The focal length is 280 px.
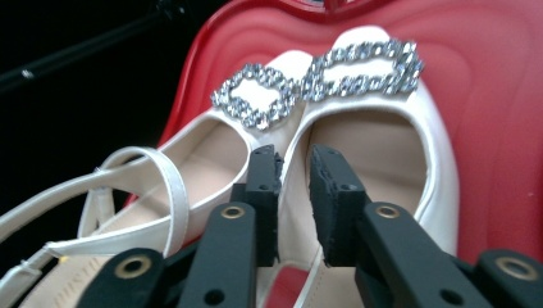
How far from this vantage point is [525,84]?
13.6 centimetres

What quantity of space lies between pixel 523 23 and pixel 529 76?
3.2cm

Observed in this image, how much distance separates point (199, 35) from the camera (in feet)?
0.900

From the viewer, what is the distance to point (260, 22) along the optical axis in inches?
9.69

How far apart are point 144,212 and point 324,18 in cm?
19.1

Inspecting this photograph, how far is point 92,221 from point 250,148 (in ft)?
0.369

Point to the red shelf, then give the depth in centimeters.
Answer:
(492,141), 13.6 centimeters

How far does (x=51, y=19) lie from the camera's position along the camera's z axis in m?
0.819

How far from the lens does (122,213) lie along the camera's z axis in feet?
0.587

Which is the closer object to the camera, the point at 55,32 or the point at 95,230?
the point at 95,230

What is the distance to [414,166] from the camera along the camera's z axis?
0.151 metres

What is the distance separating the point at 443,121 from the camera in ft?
0.492

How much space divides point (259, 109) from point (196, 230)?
0.240 feet

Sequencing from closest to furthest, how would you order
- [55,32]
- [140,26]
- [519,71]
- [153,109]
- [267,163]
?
[267,163], [519,71], [55,32], [140,26], [153,109]

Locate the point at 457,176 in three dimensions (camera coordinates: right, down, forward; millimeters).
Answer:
(94, 11, 138)

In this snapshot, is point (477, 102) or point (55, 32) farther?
point (55, 32)

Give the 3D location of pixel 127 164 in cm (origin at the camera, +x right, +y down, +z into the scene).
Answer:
(-8.8, 0.7, 17.0)

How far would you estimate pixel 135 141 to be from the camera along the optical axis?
3.655 feet

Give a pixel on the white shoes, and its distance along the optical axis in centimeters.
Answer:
(359, 154), 16.7 centimeters
